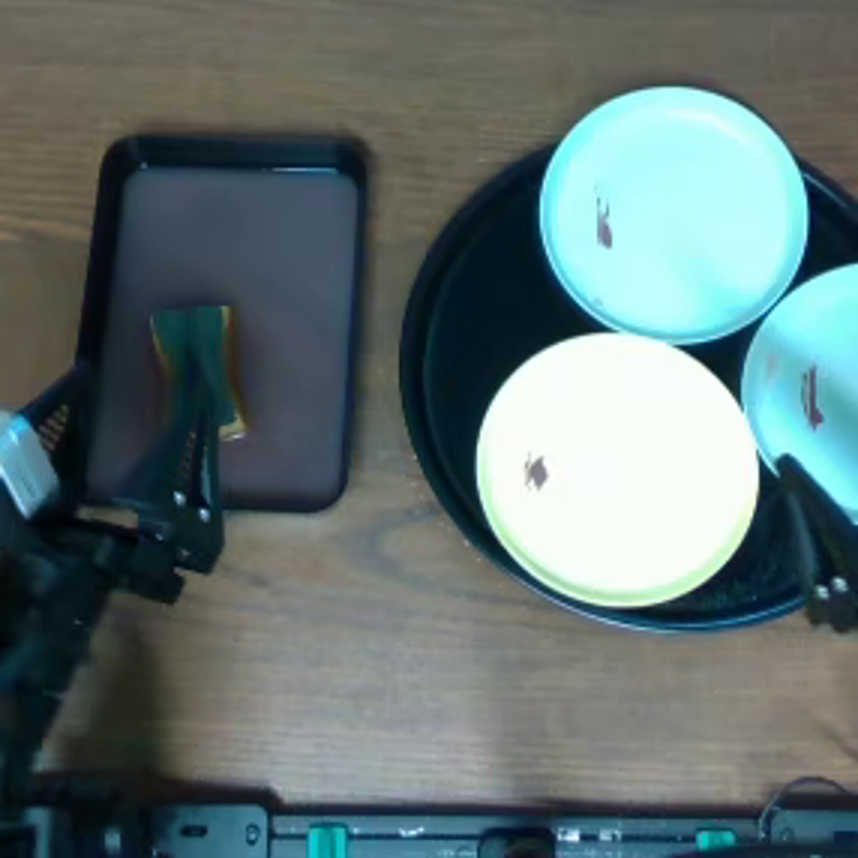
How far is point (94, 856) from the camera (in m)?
0.68
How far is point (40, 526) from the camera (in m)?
0.62
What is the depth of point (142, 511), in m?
0.60
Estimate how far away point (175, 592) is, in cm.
63.8
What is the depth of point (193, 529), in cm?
63.6
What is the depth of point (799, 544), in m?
0.62
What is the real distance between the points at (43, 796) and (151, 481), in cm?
20.8
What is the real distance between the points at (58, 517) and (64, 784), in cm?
17.4
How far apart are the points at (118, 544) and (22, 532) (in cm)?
5.1
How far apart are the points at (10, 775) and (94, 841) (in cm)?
11.2
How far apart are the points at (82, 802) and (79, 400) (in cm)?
20.4
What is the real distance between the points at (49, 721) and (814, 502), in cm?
35.2
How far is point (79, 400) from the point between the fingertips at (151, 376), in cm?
4.5
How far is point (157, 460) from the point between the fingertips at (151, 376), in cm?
7.2
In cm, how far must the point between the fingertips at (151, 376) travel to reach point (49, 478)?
7.3
